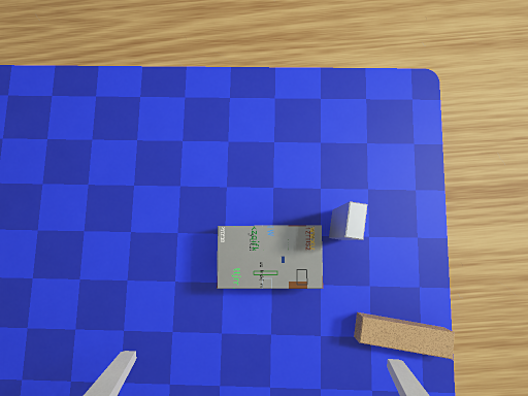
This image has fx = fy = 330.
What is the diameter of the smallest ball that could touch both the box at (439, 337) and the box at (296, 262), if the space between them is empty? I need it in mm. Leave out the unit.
41
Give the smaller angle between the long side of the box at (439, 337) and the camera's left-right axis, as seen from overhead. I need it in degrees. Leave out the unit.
9
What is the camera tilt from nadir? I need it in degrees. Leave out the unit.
7
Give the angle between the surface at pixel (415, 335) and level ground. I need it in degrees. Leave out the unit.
0
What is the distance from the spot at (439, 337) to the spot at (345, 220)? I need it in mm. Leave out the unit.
132
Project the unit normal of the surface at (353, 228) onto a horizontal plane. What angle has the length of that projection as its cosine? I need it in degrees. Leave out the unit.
89
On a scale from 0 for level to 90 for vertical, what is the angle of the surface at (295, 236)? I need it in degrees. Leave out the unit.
0
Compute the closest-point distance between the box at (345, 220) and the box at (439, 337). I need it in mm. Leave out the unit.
63
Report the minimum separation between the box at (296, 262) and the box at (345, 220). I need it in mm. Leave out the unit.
10
